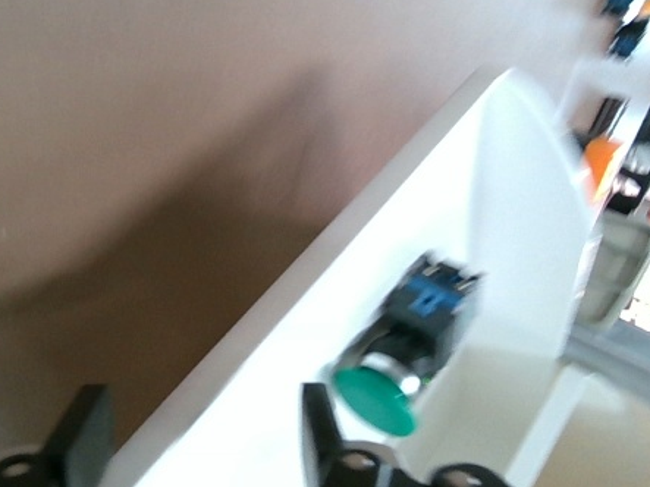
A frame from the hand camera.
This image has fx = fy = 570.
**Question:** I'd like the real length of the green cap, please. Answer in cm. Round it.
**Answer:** 4 centimetres.

